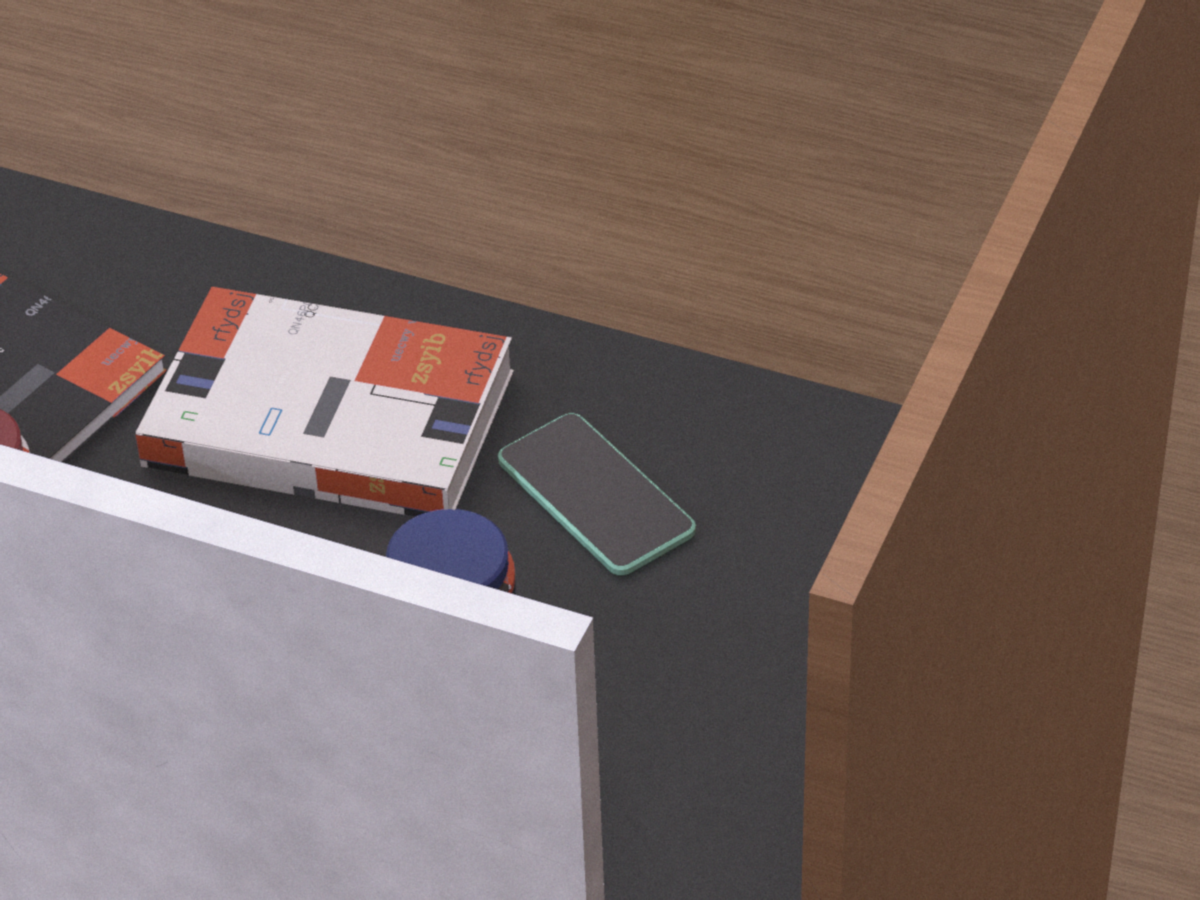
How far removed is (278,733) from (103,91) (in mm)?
2483

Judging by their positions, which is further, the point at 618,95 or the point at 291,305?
the point at 618,95

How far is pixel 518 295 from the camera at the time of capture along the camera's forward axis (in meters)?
3.641

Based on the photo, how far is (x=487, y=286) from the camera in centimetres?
365.2

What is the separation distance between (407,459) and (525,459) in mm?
85

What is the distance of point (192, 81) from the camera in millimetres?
3916

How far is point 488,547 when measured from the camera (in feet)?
6.689

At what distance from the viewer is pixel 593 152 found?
3807mm

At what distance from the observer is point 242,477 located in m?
2.288

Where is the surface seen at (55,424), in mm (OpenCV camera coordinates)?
(-376, -18, 2318)

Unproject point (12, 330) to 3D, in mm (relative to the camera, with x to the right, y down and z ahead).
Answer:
(-417, -85, 2386)

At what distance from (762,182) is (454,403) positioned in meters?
1.515

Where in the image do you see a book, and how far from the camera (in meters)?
(326,403), 2.301 meters

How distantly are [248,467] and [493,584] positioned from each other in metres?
0.316

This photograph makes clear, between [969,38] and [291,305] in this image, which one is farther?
[969,38]

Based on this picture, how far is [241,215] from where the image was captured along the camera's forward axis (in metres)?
3.746

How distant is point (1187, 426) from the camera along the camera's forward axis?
11.394 ft

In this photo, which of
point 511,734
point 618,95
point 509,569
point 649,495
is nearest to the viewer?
point 511,734
